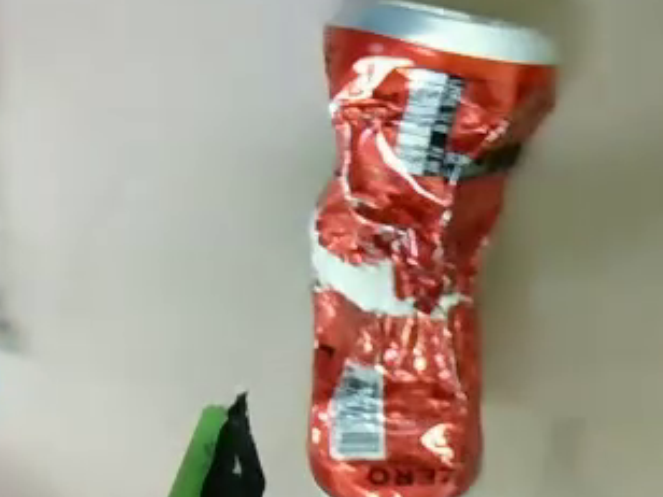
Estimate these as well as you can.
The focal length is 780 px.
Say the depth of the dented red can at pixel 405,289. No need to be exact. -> Its depth is about 17 centimetres.
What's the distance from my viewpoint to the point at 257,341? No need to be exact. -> 25 centimetres, roughly.
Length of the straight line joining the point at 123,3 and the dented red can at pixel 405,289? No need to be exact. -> My estimate is 11 centimetres.
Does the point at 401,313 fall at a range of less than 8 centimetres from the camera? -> no
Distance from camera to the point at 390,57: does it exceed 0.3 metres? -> no
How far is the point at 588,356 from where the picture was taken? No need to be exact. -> Maybe 22 centimetres.
